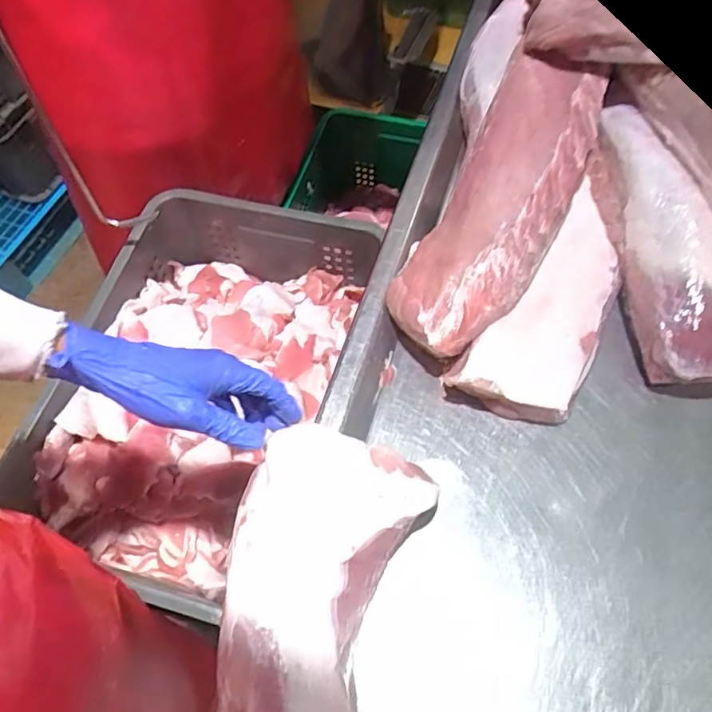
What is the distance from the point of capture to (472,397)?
0.571 m

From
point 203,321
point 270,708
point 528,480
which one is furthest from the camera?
point 203,321

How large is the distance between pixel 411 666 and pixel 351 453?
18.4cm

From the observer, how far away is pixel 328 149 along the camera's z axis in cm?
140.0

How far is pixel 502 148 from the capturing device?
2.035 feet

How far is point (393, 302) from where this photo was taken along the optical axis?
601 millimetres

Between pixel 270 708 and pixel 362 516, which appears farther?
pixel 362 516

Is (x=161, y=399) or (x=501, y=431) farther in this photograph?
(x=501, y=431)

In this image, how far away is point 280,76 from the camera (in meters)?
1.096

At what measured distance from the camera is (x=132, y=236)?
2.614 ft

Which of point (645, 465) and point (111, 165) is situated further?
point (111, 165)

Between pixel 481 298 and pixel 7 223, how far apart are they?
1.739 meters

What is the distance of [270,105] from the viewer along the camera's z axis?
1.089 metres

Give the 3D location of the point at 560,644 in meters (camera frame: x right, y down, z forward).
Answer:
(0.165, 0.232, 0.472)

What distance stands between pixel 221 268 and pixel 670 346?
2.159ft

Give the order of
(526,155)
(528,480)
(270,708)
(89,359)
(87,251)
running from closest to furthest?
(270,708), (89,359), (528,480), (526,155), (87,251)

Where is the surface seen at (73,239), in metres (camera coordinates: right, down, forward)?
(-0.862, -0.356, 1.788)

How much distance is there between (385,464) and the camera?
482 mm

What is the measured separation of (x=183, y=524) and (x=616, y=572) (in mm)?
479

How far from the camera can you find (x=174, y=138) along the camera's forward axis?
87.8cm

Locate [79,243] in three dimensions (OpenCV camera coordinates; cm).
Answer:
(-84.8, -34.4, 179.9)

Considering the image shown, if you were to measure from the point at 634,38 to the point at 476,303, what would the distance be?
0.323 metres

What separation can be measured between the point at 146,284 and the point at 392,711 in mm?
639
